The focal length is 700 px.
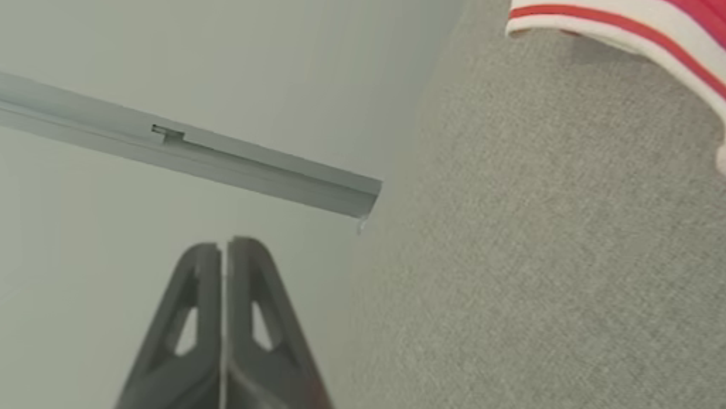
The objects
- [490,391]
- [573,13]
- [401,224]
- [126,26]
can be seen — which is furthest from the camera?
[126,26]

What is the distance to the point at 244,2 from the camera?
67.7 cm

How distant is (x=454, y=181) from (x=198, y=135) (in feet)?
1.42

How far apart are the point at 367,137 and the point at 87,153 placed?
30.4cm

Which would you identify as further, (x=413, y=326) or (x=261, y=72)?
(x=261, y=72)

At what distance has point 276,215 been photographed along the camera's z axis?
0.80 meters

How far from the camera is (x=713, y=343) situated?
0.655 feet

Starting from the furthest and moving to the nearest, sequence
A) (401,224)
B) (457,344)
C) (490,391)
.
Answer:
(401,224)
(457,344)
(490,391)

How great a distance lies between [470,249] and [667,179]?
0.11 metres

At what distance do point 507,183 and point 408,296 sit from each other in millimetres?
87

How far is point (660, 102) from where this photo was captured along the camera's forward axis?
24.2 centimetres

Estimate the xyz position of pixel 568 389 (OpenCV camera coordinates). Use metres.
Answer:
(0.063, 0.059, 0.240)

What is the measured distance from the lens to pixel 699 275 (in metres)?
0.21

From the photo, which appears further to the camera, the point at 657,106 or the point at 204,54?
the point at 204,54

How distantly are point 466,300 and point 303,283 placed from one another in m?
0.53

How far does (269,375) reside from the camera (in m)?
0.08

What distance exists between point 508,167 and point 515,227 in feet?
0.10

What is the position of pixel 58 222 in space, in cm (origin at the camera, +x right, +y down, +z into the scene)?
(-34.3, 2.1, 74.5)

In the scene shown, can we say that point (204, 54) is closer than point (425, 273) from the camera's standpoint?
No

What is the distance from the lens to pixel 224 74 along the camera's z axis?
0.70m

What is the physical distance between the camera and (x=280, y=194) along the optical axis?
0.79m

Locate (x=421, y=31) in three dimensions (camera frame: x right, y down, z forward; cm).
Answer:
(5.5, -17.4, 72.9)

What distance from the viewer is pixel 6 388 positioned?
32.60 inches
